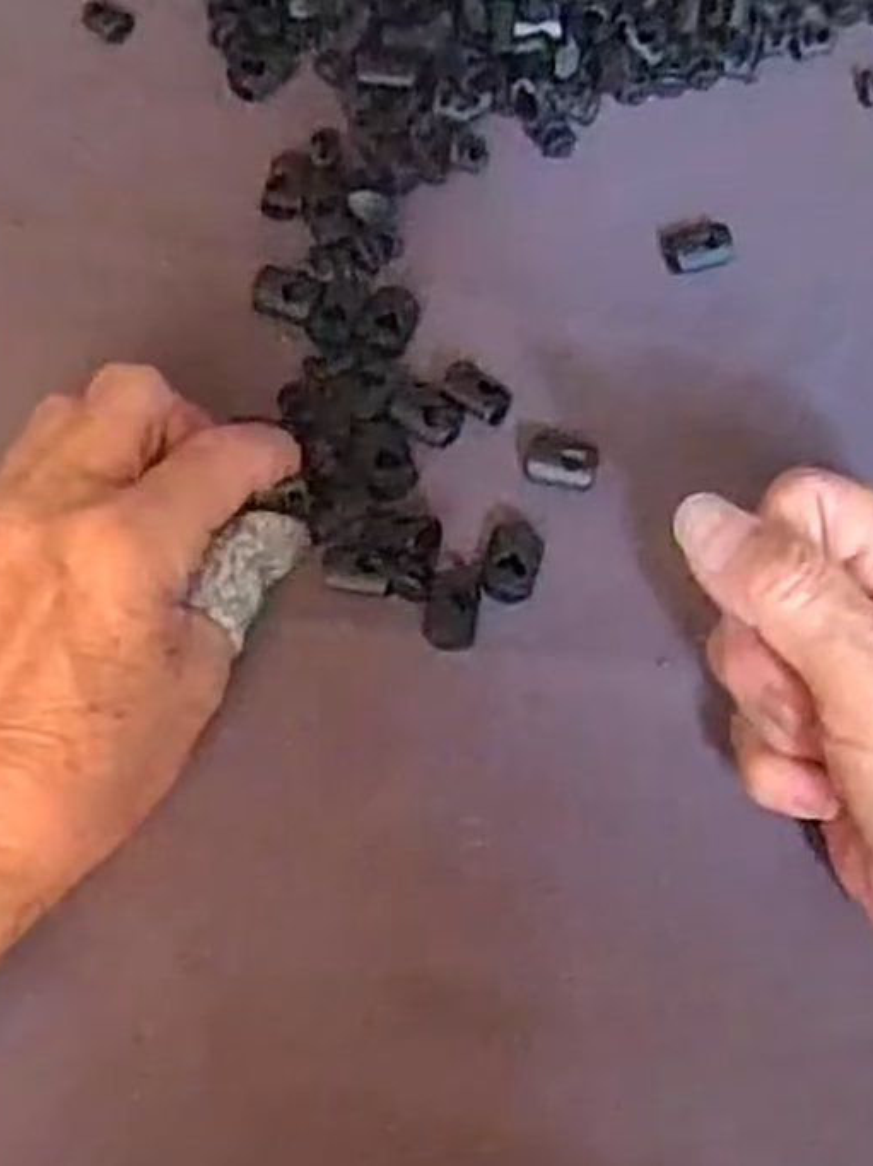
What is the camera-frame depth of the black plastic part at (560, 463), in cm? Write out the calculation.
Opposite edges: (522, 459), (600, 459)
Real span across the view ~ 2.2 cm
Apparent span = 600 - 522 = 78 px
Focal length ~ 1340 px
Depth = focal length * real span / apparent span = 1340 * 2.2 / 78 = 37.8 cm
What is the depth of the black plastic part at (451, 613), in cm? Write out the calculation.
Opposite edges: (458, 565), (445, 650)
Real span across the view ~ 2.3 cm
Apparent span = sqrt((458 - 445)**2 + (650 - 565)**2) = 86 px
Depth = focal length * real span / apparent span = 1340 * 2.3 / 86 = 35.8 cm
